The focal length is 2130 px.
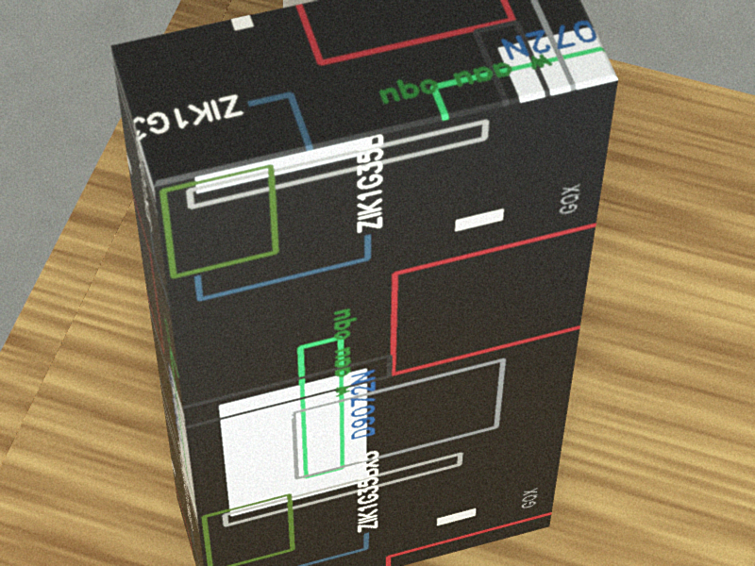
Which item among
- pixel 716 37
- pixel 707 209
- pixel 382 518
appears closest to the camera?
pixel 382 518

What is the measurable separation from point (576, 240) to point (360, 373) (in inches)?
2.35

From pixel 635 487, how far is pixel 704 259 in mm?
82

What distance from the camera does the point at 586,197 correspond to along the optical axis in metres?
0.461

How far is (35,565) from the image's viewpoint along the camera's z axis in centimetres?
57.9

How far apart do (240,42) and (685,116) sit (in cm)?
26.7

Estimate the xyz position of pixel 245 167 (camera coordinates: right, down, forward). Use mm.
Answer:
(-26, -23, 417)

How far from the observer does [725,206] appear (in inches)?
25.60

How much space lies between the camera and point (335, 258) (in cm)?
45.1

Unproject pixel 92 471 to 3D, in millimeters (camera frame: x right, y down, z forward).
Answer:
(-80, 53, 596)

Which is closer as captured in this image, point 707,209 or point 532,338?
point 532,338

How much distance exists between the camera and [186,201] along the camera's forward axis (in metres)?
0.420

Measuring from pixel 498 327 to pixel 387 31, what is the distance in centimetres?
8.9

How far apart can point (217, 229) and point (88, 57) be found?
1.917 metres

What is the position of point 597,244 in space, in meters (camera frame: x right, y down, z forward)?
(0.066, -0.012, 0.642)

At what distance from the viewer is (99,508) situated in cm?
58.9

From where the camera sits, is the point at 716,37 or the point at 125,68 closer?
the point at 125,68

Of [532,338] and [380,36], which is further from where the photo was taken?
[532,338]

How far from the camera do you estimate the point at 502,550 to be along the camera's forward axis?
583mm

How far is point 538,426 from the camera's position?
538mm

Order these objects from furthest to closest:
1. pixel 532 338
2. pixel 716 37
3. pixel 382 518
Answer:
pixel 716 37, pixel 382 518, pixel 532 338

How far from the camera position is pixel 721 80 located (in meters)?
2.300

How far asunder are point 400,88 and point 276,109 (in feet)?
0.083
